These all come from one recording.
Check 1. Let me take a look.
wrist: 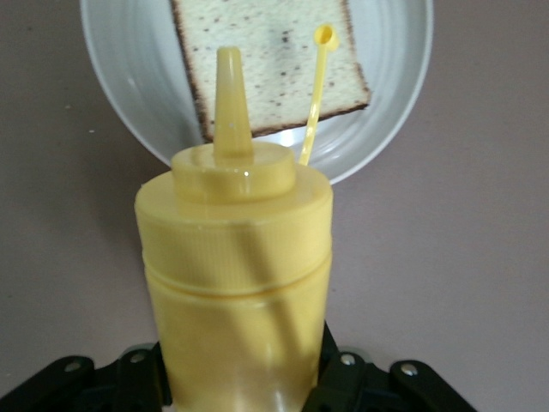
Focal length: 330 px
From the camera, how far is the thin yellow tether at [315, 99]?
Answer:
It's roughly 20.7 centimetres from the lens.
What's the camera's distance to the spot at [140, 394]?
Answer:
Approximately 9.0 centimetres.
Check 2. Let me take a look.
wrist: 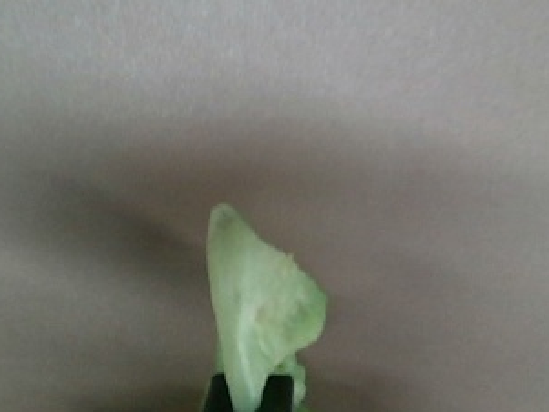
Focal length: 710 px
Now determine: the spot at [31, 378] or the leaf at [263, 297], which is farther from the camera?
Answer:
I'd go with the spot at [31, 378].
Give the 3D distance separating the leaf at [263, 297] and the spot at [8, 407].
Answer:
Straight line: 7.4 centimetres.
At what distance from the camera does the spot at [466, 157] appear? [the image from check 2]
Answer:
I'd say 17.1 centimetres.
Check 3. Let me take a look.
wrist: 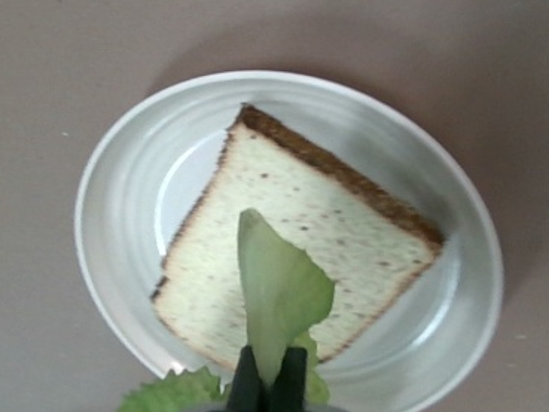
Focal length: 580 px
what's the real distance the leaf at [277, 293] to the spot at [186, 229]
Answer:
That's roughly 12.0 centimetres.
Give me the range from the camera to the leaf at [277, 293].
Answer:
Roughly 16.9 centimetres.
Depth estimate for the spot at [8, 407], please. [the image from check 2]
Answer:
Around 17.8 centimetres.
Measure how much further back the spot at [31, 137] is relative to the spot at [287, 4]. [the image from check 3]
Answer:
6.7 centimetres farther.
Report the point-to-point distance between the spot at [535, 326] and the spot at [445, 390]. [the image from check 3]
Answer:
approx 5.4 centimetres
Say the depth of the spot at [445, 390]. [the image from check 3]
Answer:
I'd say 27.4 centimetres.
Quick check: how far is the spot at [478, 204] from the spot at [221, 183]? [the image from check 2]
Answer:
I get 6.3 centimetres.
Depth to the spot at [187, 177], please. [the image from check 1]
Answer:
It's about 8.6 centimetres away.
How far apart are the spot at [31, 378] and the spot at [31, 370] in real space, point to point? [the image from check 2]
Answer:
My estimate is 0.2 centimetres.
